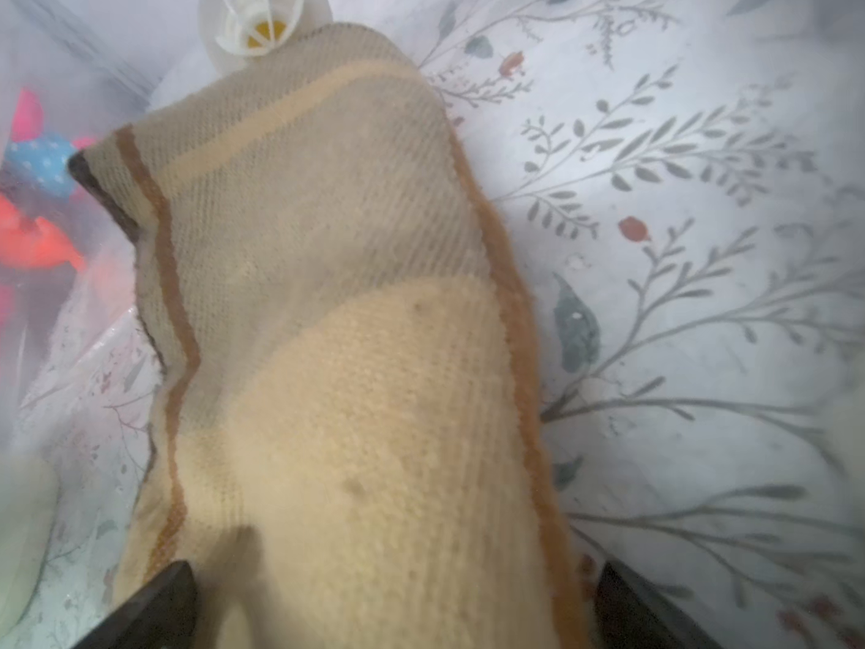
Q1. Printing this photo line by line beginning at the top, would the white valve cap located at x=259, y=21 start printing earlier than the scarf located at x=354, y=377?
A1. yes

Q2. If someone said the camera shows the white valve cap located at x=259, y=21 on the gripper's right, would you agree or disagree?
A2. disagree

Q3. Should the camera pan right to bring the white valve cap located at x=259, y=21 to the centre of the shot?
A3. no

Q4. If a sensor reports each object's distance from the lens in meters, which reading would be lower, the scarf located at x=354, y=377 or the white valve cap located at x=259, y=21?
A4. the scarf

